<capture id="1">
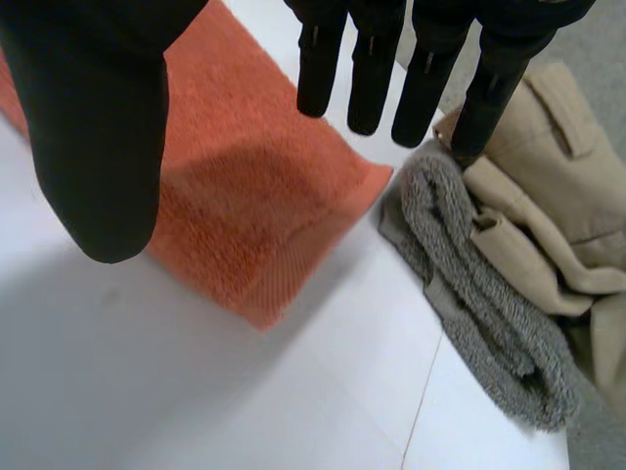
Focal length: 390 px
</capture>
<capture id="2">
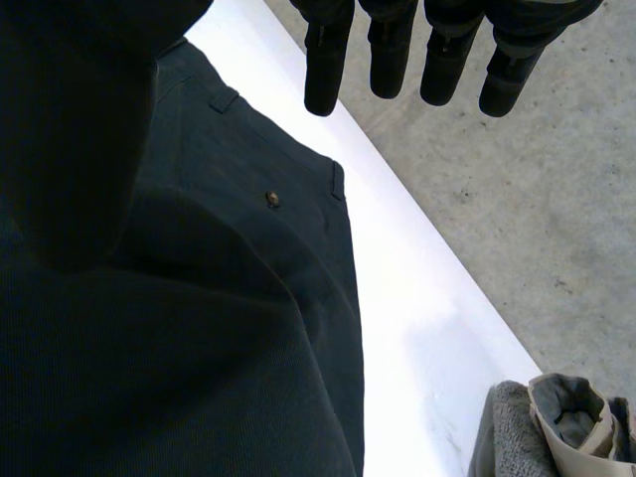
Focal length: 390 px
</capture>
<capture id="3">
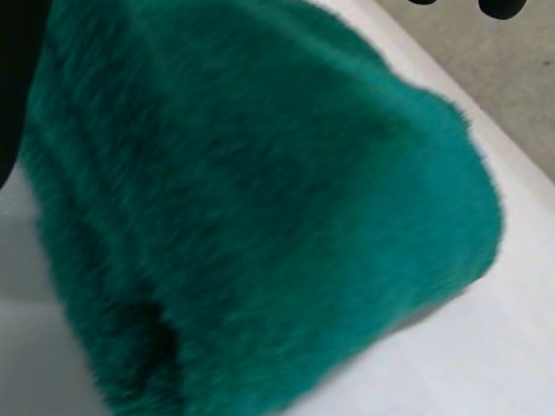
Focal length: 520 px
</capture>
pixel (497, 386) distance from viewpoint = 0.22 meters.
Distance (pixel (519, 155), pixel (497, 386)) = 0.50 meters.
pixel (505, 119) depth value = 0.72 meters.
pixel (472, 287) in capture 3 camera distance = 0.27 meters.
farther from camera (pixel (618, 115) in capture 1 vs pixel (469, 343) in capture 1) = Pixel (618, 115) in capture 1.
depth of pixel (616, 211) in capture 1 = 0.19 meters.
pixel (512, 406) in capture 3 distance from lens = 0.22 meters.
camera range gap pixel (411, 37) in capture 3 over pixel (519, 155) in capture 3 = 0.17 meters.
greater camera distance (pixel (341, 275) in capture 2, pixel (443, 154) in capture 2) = Pixel (443, 154) in capture 2.
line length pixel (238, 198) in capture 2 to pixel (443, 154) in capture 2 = 0.49 meters.
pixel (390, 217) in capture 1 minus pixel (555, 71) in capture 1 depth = 0.05 meters.
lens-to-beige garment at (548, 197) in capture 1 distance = 0.21 meters.
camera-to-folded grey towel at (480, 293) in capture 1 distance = 0.23 meters.
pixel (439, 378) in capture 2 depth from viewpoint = 0.38 meters.
